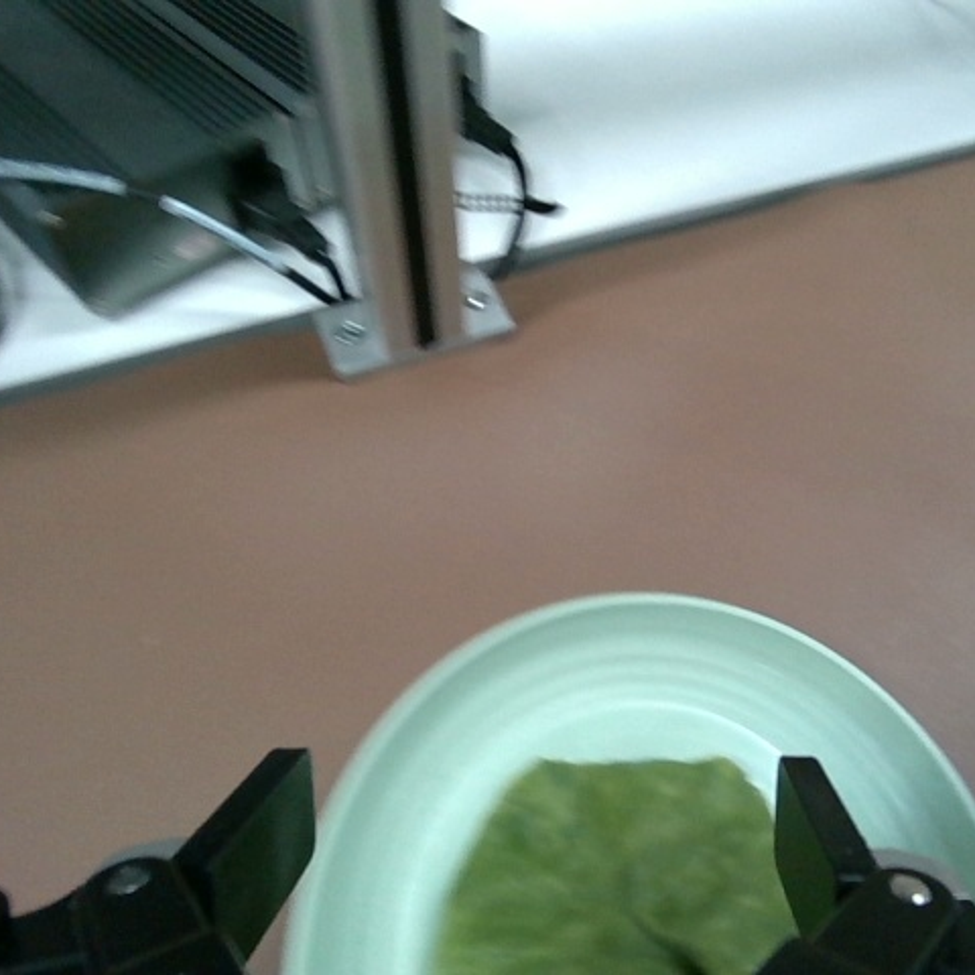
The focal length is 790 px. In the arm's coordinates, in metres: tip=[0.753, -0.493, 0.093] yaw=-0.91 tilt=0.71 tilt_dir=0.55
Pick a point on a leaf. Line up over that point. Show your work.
Leaf: at (618, 872)
Where the gripper would land: (537, 868)
Offset right in the image ≈ 0.024 m
Offset up in the image ≈ -0.002 m
Image right, in the arm's axes = (cos(yaw), sin(yaw)) = (cos(-0.91), sin(-0.91)) = (0.614, -0.790)
Image up, in the arm's axes = (-sin(yaw), cos(yaw)) = (0.790, 0.614)
Move = offset right × image right + offset up × image up = 0.024 × (0.614, -0.790) + (-0.002) × (0.790, 0.614) = (0.013, -0.020) m
Goal = tip + move = (0.753, -0.493) + (0.013, -0.020) = (0.766, -0.513) m
Distance to move = √(0.013² + (-0.020)²) = 0.024 m
Lined up to begin with (within 0.02 m)? 0.024 ≥ 0.02, so no
